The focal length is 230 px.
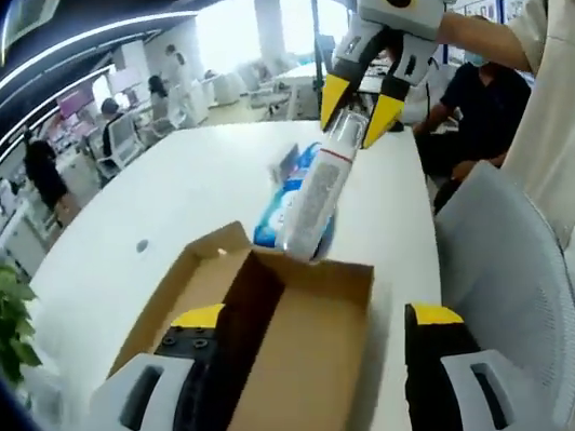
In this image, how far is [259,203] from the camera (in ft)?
1.64

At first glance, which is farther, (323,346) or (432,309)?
(323,346)

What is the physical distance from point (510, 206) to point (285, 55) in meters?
4.27

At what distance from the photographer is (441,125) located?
1071 mm

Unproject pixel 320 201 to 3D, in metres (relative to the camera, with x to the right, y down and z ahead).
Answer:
(0.023, -0.010, 0.158)

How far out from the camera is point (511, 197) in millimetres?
202

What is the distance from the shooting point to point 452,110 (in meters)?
0.87

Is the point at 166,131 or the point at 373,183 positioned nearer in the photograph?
the point at 373,183

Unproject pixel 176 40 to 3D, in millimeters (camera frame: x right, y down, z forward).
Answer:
(-2918, -4168, 3869)

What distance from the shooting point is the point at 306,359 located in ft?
0.81

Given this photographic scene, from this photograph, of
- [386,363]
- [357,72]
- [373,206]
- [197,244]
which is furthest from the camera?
[373,206]

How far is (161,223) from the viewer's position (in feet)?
1.67

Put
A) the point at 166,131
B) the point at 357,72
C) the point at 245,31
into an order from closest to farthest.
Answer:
the point at 357,72 → the point at 166,131 → the point at 245,31

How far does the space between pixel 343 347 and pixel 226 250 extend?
211mm

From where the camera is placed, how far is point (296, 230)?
0.16 metres

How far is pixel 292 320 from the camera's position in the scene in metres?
0.29

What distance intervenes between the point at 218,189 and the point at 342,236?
1.121ft

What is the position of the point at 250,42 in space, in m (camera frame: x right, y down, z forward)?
(-0.949, -3.695, 3.864)

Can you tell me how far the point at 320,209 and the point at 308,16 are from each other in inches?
196.54

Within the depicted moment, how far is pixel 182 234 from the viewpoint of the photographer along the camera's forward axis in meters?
0.46

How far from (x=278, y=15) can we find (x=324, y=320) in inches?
206.09

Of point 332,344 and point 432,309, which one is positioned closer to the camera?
point 432,309

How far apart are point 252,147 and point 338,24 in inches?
168.64
